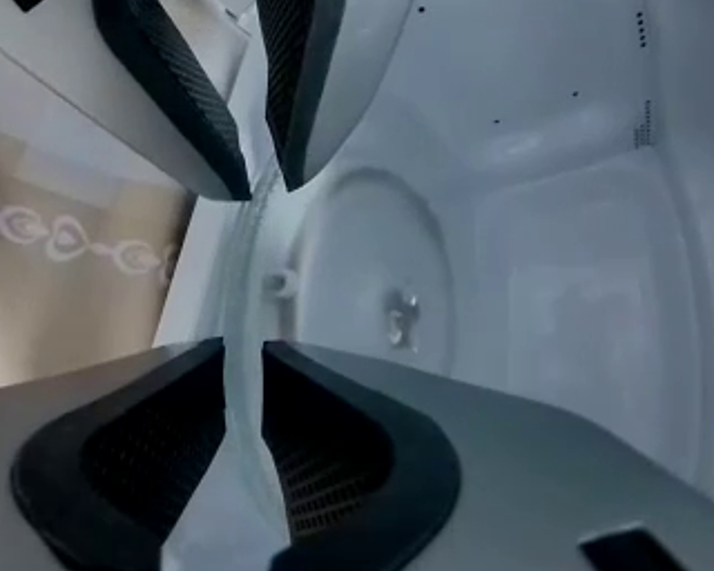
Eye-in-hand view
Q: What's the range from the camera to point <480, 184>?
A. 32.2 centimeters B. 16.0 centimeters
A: A. 32.2 centimeters
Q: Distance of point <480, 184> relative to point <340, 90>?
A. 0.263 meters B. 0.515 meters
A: A. 0.263 meters
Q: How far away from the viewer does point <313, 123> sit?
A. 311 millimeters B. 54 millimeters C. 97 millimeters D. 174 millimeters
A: C. 97 millimeters
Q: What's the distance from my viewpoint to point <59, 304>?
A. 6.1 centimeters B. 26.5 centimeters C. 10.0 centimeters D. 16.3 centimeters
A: C. 10.0 centimeters
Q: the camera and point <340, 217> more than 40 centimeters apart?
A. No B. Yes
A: A. No
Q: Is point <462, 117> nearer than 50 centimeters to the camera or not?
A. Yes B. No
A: A. Yes
